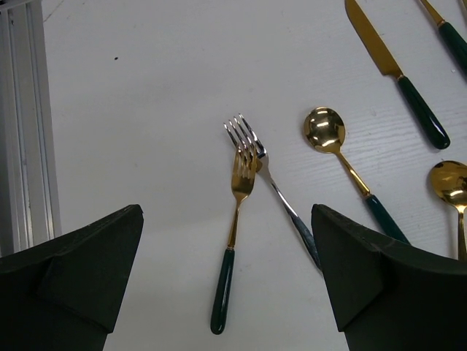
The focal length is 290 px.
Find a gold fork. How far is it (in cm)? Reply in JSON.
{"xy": [244, 172], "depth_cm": 30.3}
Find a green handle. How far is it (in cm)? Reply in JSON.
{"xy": [430, 124], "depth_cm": 27.5}
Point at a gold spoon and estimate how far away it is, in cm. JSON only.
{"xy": [448, 175], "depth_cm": 26.9}
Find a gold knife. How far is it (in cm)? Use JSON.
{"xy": [378, 51], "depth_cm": 30.0}
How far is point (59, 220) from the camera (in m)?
0.330
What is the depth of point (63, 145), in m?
0.343
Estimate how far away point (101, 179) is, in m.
0.329
